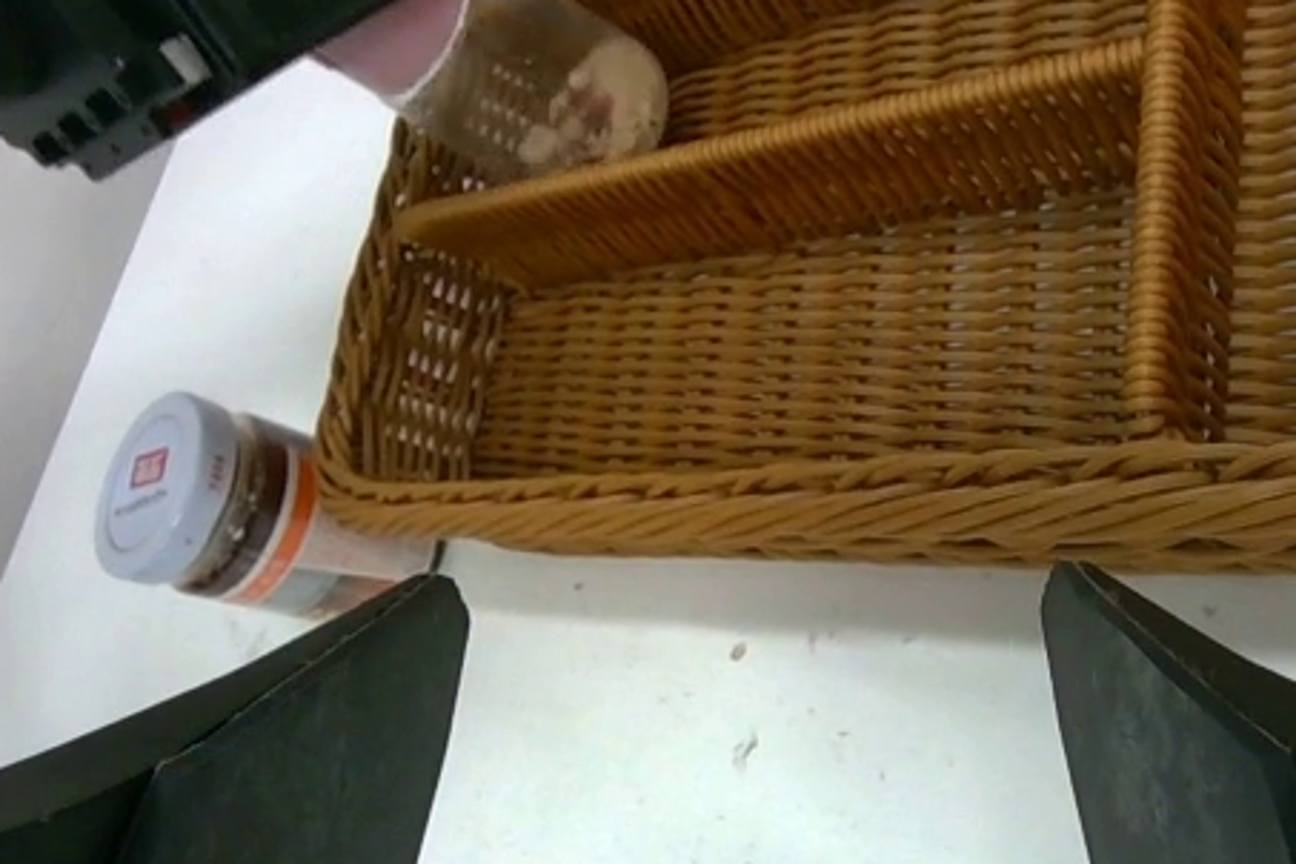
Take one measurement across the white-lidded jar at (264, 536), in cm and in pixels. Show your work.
True size ≈ 5.6 cm
Opposite edges: (243, 602), (299, 434)
Apparent size = √((299 - 243)² + (602 - 434)²) = 177 px
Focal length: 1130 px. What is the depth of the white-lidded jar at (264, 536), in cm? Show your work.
Distance from the camera = focal length · true size / apparent size = 1130 · 5.6 / 177 = 35.8 cm
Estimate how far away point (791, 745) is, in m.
0.298
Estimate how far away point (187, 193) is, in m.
0.651
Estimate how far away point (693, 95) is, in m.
0.396
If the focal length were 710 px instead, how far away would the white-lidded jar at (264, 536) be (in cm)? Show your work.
Distance from the camera = focal length · true size / apparent size = 710 · 5.6 / 177 = 22.5 cm
